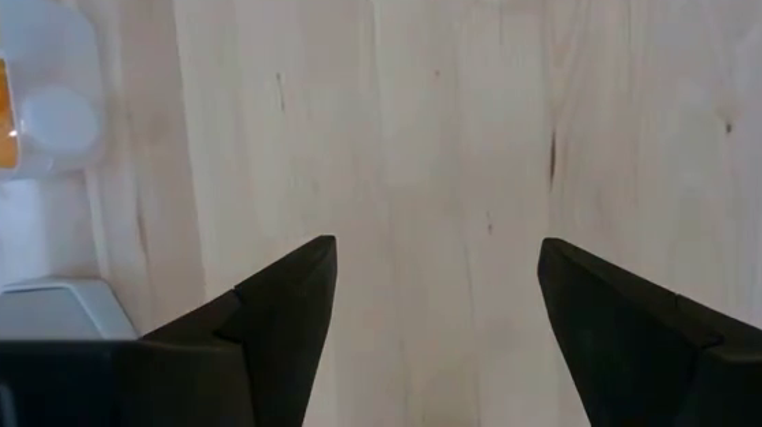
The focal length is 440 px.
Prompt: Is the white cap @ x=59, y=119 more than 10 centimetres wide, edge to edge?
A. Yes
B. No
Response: B

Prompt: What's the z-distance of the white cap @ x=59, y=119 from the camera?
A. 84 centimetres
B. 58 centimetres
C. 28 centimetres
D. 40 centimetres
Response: C

